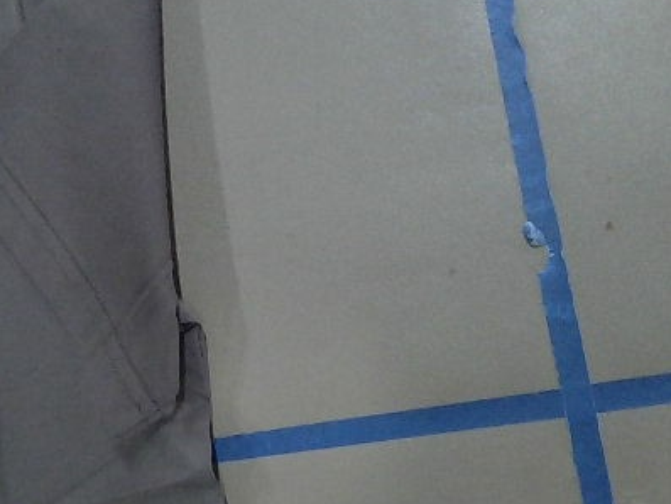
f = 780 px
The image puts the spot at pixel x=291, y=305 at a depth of 30.1 centimeters.
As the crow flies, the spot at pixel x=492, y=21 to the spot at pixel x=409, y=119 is 4.6 centimeters.
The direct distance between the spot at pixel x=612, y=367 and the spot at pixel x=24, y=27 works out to 28.0 centimeters.
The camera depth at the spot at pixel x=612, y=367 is 27.4 centimeters.
